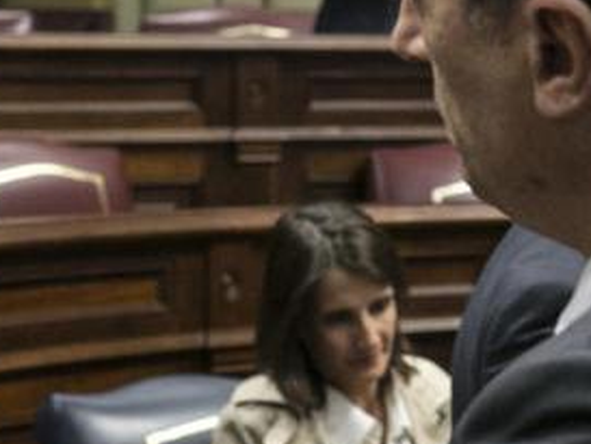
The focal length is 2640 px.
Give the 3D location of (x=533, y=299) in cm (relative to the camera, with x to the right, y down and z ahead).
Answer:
(14, 5, 159)

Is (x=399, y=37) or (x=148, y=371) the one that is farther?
(x=148, y=371)

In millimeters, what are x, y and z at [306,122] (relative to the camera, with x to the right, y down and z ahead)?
(26, -243, 6452)

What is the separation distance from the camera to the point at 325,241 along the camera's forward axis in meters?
3.51

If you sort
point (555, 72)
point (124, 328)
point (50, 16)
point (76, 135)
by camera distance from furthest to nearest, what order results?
point (50, 16)
point (76, 135)
point (124, 328)
point (555, 72)

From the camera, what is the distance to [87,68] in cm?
638

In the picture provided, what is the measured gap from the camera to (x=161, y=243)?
4585mm

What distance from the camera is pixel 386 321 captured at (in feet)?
11.5

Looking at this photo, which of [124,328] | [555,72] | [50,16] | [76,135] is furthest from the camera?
[50,16]

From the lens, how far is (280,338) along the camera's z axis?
3499mm

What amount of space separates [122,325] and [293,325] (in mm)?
1063

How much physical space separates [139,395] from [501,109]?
8.23ft

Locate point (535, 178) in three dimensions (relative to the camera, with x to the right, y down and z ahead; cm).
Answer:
(10, -2, 115)

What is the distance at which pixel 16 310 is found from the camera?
4.34 metres

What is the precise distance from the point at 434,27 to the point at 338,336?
2335 mm

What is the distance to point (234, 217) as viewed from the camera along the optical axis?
184 inches

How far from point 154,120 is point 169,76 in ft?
0.37

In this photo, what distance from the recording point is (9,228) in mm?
4356

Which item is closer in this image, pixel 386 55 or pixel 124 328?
pixel 124 328

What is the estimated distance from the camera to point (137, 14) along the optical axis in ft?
35.6

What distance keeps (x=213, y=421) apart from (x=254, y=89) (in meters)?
2.87

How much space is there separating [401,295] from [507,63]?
2435mm

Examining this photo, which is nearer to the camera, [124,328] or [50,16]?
[124,328]
